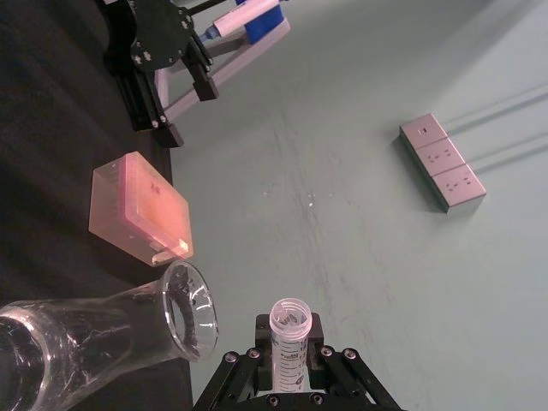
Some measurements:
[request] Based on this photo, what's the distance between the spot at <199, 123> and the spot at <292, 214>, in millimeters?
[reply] 477mm
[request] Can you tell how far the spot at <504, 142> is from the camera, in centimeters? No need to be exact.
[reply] 79cm
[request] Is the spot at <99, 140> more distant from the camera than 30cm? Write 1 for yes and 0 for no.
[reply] 1
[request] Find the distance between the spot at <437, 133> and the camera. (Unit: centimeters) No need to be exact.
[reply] 81cm
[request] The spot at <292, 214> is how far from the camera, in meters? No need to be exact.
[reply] 0.86m
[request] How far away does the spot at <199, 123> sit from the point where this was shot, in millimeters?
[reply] 1102mm
